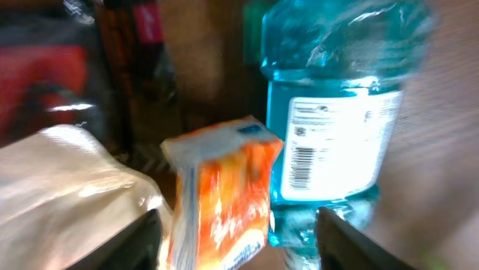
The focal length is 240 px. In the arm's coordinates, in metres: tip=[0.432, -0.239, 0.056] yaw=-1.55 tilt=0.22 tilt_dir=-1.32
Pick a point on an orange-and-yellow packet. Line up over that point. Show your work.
Orange-and-yellow packet: pixel (221, 157)
Where the gripper would land: (233, 207)
Gap right in the image ≈ -0.004 m
Gap up in the image ≈ 0.023 m
Image right, in the arm's axes = (cos(yaw), sin(yaw)) = (cos(-1.55), sin(-1.55)) = (0.021, -1.000)
Image up, in the arm's axes = (-sin(yaw), cos(yaw)) = (1.000, 0.021)
Move = gap right * image right + gap up * image up = -0.004 * (0.021, -1.000) + 0.023 * (1.000, 0.021) = (0.023, 0.004) m
Target = tip + move = (0.432, -0.239) + (0.023, 0.004) = (0.455, -0.235) m
Length of the move = sqrt(0.023^2 + 0.004^2) = 0.023 m
Lined up before moving (within 0.02 m)? 0.023 >= 0.02, so no
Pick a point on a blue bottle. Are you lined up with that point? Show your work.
Blue bottle: pixel (345, 46)
Where the gripper would land: (233, 207)
Gap right in the image ≈ 0.052 m
Gap up in the image ≈ 0.063 m
Image right, in the arm's axes = (cos(yaw), sin(yaw)) = (cos(-1.55), sin(-1.55)) = (0.021, -1.000)
Image up, in the arm's axes = (-sin(yaw), cos(yaw)) = (1.000, 0.021)
Move = gap right * image right + gap up * image up = 0.052 * (0.021, -1.000) + 0.063 * (1.000, 0.021) = (0.064, -0.051) m
Target = tip + move = (0.432, -0.239) + (0.064, -0.051) = (0.496, -0.290) m
Length of the move = sqrt(0.064^2 + (-0.051)^2) = 0.082 m
Lined up (within 0.02 m)? 0.082 >= 0.02, so no
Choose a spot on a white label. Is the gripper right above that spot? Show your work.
White label: pixel (340, 127)
Where the gripper would land: (233, 207)
Gap right in the image ≈ 0.056 m
Gap up in the image ≈ 0.026 m
Image right, in the arm's axes = (cos(yaw), sin(yaw)) = (cos(-1.55), sin(-1.55)) = (0.021, -1.000)
Image up, in the arm's axes = (-sin(yaw), cos(yaw)) = (1.000, 0.021)
Move = gap right * image right + gap up * image up = 0.056 * (0.021, -1.000) + 0.026 * (1.000, 0.021) = (0.027, -0.055) m
Target = tip + move = (0.432, -0.239) + (0.027, -0.055) = (0.459, -0.294) m
Length of the move = sqrt(0.027^2 + (-0.055)^2) = 0.061 m
Lined up (within 0.02 m)? 0.061 >= 0.02, so no
